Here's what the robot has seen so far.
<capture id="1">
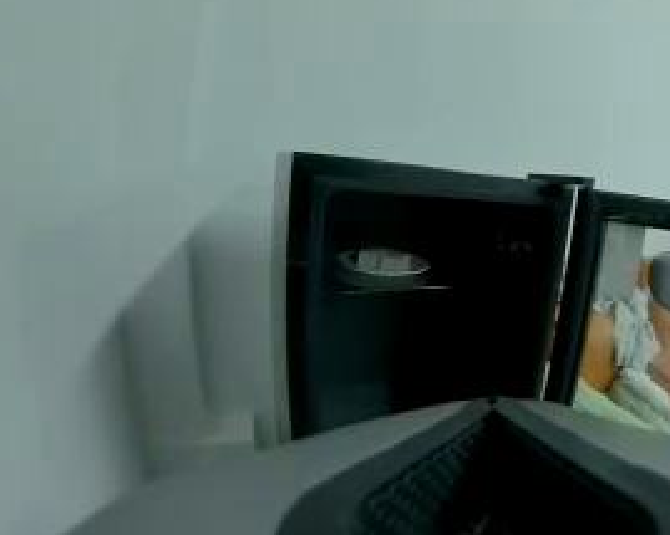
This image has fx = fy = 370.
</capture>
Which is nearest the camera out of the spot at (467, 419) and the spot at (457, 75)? That's the spot at (467, 419).
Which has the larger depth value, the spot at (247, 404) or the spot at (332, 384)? The spot at (247, 404) is the farther one.
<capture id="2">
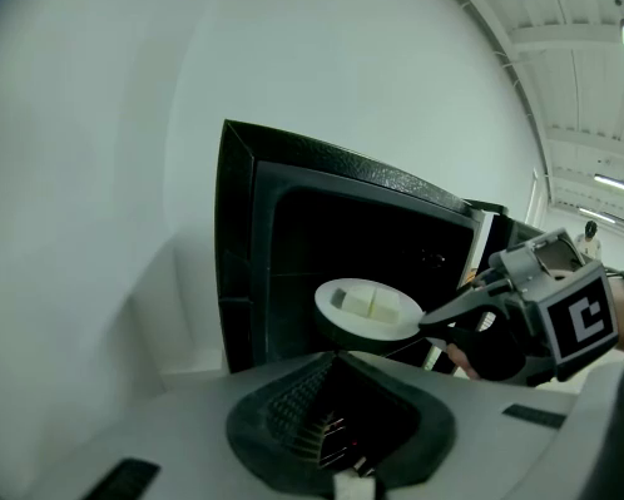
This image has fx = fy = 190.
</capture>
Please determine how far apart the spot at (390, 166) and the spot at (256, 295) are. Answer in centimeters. I'd say 14.2 cm.
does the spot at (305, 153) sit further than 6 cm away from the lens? Yes.
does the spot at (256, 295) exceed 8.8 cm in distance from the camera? Yes.
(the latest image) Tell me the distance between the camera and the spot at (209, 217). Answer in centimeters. It's 51.5 cm away.
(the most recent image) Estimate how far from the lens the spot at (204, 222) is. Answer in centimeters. Looks like 51.4 cm.
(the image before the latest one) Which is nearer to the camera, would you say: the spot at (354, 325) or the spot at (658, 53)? The spot at (354, 325) is closest.
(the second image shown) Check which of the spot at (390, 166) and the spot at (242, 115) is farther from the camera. The spot at (242, 115) sits farther back.
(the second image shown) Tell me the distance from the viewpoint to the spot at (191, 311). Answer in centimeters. It's 56.9 cm away.
